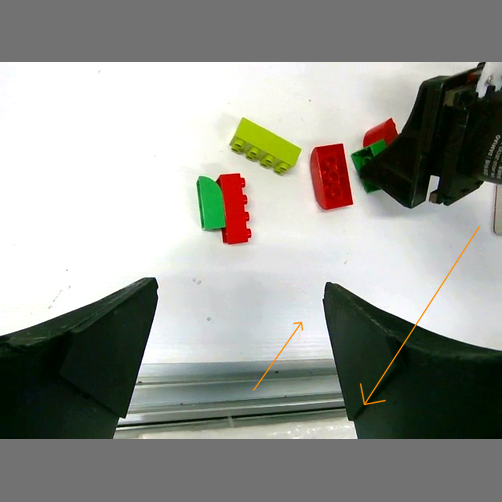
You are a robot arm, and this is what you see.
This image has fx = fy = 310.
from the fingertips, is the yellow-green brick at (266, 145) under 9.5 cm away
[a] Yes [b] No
b
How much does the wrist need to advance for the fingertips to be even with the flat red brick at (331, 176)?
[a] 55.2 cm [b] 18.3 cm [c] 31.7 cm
b
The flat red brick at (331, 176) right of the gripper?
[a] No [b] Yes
b
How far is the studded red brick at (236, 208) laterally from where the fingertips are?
0.8 cm to the left.
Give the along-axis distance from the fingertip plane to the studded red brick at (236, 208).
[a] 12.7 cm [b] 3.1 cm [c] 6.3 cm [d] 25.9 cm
a
